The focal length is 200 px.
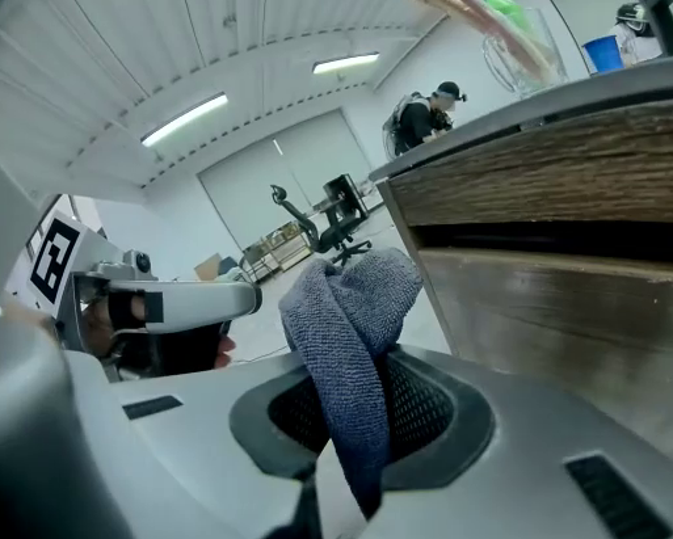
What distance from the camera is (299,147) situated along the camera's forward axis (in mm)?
3718

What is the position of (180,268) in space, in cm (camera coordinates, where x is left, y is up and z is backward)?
(312.9, -4.4, -355.5)

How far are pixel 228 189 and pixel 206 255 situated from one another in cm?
135.9

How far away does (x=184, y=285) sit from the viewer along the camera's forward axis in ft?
0.383

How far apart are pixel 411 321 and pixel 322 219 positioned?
188.9 centimetres

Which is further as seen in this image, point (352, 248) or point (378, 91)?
point (378, 91)

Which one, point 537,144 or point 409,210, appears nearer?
point 537,144

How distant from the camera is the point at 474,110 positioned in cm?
216.4

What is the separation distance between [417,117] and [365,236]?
1668mm

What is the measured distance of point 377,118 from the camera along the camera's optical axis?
3.818 meters

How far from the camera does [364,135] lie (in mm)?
3868

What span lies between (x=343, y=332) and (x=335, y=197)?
3938mm

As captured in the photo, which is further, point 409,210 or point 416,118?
point 416,118

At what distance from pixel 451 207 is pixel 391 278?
8.4cm

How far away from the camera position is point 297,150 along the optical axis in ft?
12.211

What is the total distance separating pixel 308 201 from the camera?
4053mm

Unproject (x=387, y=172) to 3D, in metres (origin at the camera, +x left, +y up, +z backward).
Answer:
(-0.047, 0.091, -0.168)

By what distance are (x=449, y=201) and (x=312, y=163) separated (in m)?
4.381

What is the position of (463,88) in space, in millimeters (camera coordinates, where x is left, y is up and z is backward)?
(-2003, 2936, -2044)

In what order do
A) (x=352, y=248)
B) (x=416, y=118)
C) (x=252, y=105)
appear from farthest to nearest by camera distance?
(x=252, y=105)
(x=352, y=248)
(x=416, y=118)

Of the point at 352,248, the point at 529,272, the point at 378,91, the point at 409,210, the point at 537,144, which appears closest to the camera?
the point at 537,144

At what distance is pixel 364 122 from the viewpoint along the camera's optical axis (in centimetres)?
378.7

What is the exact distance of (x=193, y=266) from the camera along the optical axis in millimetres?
3639
